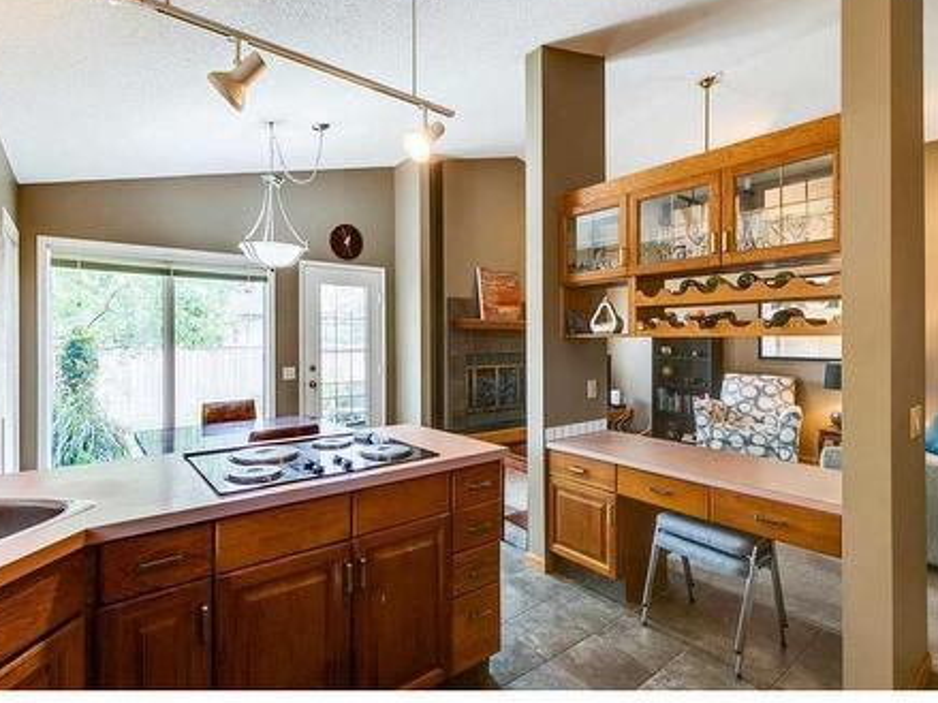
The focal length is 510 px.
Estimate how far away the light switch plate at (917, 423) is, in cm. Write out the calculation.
Endpoints: (916, 404), (917, 438)
Physical size ≈ 12.1 cm
Size in pixels = √((917 − 916)² + (438 − 404)²) = 34 px
Depth = focal length × physical size / size in pixels = 510 × 12.1 / 34 = 181.5 cm
